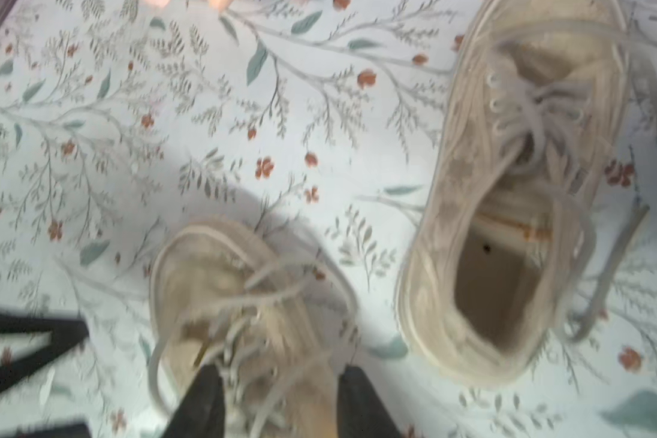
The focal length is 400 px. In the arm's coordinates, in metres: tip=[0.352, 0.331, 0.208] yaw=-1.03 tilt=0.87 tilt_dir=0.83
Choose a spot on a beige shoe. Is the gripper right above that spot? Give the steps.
Beige shoe: pixel (227, 308)
Spot straight below the gripper: (377, 349)
Offset right in the image ≈ -0.078 m
Offset up in the image ≈ 0.021 m
Image right, in the arm's axes = (cos(yaw), sin(yaw)) = (cos(-1.03), sin(-1.03)) = (0.515, -0.857)
Image up, in the arm's axes = (-sin(yaw), cos(yaw)) = (0.857, 0.515)
Move = offset right × image right + offset up × image up = -0.078 × (0.515, -0.857) + 0.021 × (0.857, 0.515) = (-0.022, 0.078) m
New position = tip + move = (0.352, 0.331) + (-0.022, 0.078) = (0.330, 0.409) m
Length of the move = √((-0.022)² + 0.078²) = 0.081 m
Lined up (within 0.02 m)? 0.081 ≥ 0.02, so no
